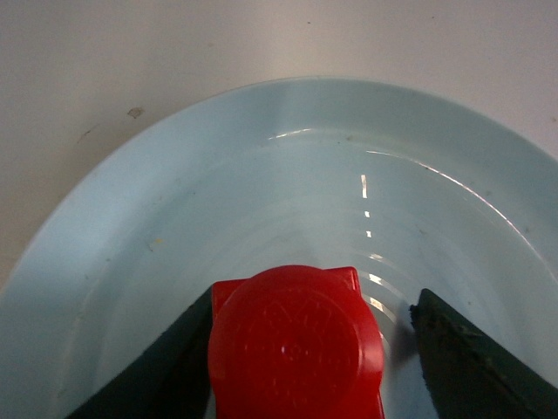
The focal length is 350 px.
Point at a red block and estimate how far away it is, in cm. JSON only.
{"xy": [296, 345], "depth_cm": 6.5}
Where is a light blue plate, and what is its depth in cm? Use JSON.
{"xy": [173, 202], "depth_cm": 12.1}
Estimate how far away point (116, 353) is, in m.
0.10
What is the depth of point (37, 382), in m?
0.09
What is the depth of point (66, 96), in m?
0.14
